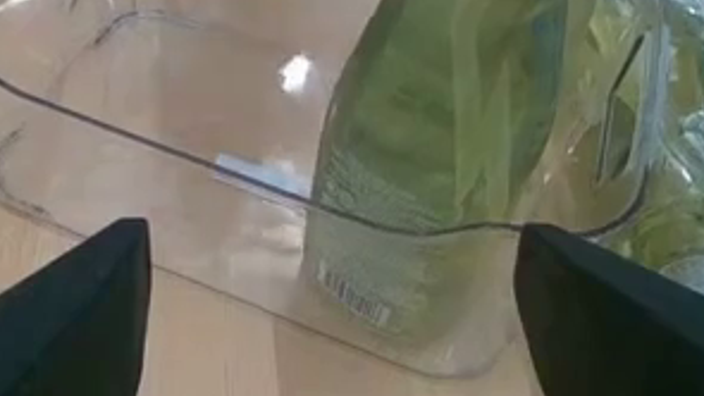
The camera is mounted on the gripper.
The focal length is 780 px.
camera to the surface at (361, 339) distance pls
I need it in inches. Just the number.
11.9

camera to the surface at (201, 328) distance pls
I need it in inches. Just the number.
11.7

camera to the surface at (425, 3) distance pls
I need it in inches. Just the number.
8.1

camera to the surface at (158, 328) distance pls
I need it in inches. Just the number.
11.6

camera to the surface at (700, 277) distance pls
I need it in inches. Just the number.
11.6

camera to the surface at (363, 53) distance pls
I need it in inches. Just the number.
9.2

